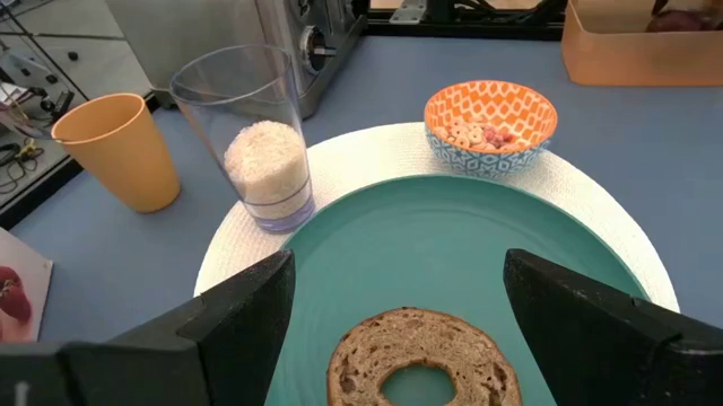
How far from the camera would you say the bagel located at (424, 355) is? Estimated at 22.4 cm.
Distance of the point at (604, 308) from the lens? Around 6.8 cm.
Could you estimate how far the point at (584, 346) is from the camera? Depth: 7.3 cm.
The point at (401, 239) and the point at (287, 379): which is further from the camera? The point at (401, 239) is deeper.
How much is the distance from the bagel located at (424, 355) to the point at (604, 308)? About 17.2 cm.
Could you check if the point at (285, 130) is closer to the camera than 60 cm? yes
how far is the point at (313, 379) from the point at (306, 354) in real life It comes to 1.7 cm.
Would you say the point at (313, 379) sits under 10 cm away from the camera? no
